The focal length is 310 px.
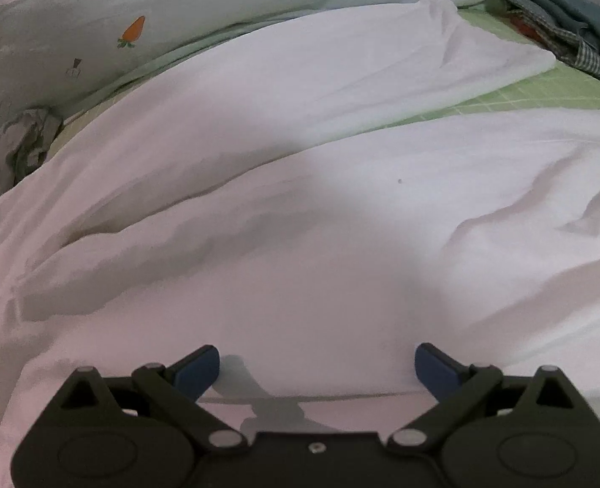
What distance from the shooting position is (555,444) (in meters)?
0.037

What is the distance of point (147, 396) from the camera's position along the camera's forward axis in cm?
6.9

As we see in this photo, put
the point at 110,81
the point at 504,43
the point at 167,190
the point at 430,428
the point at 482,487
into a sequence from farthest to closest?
1. the point at 110,81
2. the point at 504,43
3. the point at 167,190
4. the point at 430,428
5. the point at 482,487

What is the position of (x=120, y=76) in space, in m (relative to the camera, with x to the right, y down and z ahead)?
(-0.321, -0.303, 0.433)

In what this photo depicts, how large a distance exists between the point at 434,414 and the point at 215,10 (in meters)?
0.566

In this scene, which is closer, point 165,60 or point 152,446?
point 152,446

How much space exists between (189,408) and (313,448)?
0.105 feet

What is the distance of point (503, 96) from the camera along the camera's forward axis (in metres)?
0.279

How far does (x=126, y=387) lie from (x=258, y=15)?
1.822 feet

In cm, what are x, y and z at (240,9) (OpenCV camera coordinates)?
(-10.5, -39.0, 40.6)

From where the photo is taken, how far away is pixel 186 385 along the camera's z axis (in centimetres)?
10.1

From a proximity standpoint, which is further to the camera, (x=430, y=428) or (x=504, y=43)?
(x=504, y=43)

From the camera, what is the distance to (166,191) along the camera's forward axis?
247 mm

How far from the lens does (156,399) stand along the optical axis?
0.067m

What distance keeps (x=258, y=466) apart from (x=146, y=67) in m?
0.590

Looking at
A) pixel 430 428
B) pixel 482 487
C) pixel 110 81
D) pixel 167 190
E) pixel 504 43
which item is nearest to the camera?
pixel 482 487

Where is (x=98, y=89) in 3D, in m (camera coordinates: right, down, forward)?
(-0.371, -0.289, 0.438)

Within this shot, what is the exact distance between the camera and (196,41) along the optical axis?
17.17 inches

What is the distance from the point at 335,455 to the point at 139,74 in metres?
0.603

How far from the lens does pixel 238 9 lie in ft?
1.335

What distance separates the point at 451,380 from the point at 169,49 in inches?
22.87

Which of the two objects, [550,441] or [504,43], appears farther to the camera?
[504,43]

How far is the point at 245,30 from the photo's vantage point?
446 millimetres
